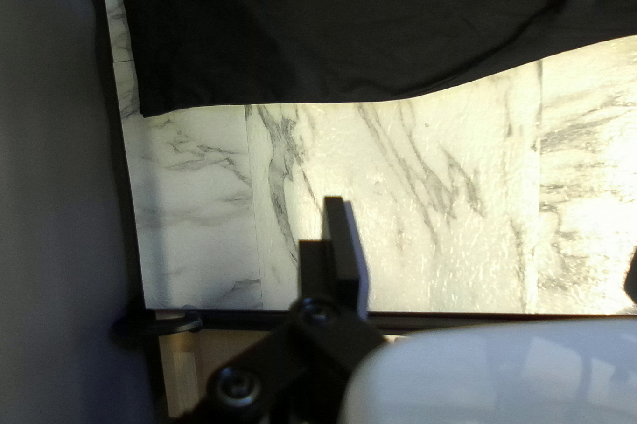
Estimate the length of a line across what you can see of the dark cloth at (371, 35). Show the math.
Physical size ≈ 50.7 cm
Edges: (131, 35), (627, 35)
Size in the image = 627 - 131 = 496 px
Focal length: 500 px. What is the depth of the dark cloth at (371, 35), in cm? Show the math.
Distance = focal length · physical size / size in the image = 500 · 50.7 / 496 = 51.1 cm
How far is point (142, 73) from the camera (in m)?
0.584
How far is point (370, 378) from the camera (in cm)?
7.3
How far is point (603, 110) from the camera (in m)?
0.488
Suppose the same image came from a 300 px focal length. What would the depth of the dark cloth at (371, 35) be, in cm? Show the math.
Distance = focal length · physical size / size in the image = 300 · 50.7 / 496 = 30.7 cm
